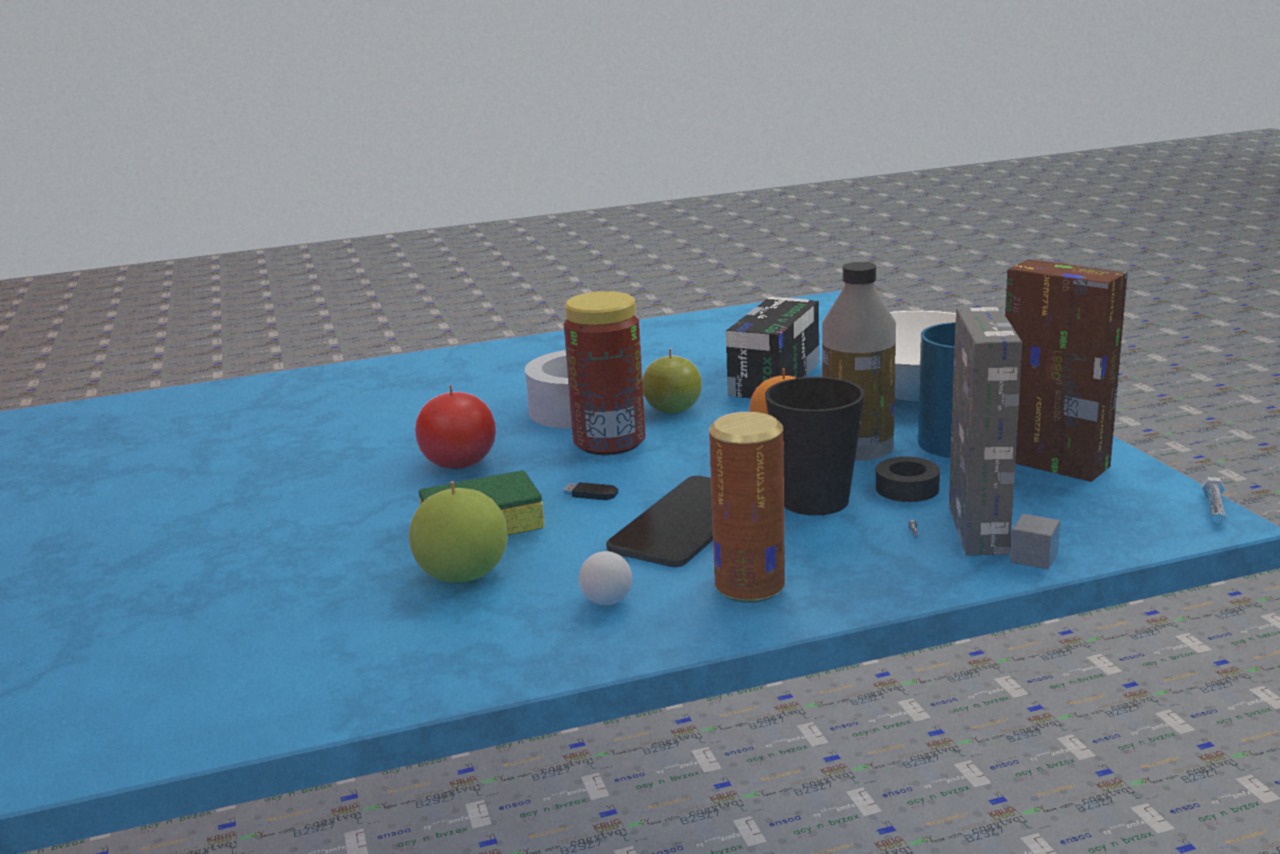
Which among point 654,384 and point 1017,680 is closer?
point 654,384

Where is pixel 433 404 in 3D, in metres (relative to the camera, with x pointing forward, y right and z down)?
(1.195, -0.191, -0.021)

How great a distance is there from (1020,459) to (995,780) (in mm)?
863

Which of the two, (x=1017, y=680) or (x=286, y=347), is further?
(x=286, y=347)

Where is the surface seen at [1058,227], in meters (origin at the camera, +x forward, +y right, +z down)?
(4.860, 1.577, -0.752)

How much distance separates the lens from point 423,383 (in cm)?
145.2

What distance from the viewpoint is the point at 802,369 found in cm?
138.9

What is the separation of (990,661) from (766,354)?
1.041m

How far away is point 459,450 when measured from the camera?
1.184 metres

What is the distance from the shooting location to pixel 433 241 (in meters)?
5.207

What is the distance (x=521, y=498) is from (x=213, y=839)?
3.428 ft

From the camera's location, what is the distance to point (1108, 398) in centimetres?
110.2

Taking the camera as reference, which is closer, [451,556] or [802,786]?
[451,556]

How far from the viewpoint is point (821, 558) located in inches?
39.85

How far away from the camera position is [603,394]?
1200mm

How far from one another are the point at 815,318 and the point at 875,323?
268 mm

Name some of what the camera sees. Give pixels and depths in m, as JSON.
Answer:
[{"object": "box", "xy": [772, 344], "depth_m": 1.316}, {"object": "bottle", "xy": [864, 355], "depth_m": 1.148}]

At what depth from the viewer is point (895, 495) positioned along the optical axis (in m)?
1.100
